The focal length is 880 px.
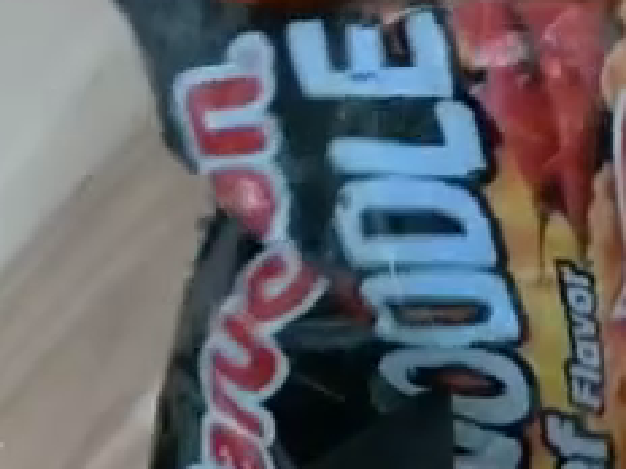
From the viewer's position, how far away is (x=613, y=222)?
9.4cm

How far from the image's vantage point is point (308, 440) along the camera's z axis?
11.0 centimetres

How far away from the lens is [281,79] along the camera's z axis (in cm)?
10.3

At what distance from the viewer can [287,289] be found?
107 mm

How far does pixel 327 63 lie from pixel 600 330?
43 millimetres

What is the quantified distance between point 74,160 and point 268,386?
0.075 meters

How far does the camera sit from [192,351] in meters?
0.120

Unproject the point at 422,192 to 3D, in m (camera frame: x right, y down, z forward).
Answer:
(0.012, -0.005, 0.098)

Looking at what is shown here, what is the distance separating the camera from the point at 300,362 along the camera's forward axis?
0.353 feet

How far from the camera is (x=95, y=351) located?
0.173 m

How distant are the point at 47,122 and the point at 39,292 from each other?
0.031 m

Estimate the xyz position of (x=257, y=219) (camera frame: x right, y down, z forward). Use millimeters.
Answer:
(-6, -2, 108)

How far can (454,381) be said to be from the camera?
100 millimetres

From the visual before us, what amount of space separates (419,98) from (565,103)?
0.053ft

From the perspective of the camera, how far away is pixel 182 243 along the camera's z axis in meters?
0.166

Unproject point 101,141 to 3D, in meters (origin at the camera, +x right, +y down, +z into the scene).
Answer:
(-0.035, -0.016, 0.167)

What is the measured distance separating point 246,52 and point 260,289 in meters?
0.028

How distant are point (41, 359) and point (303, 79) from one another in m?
0.097
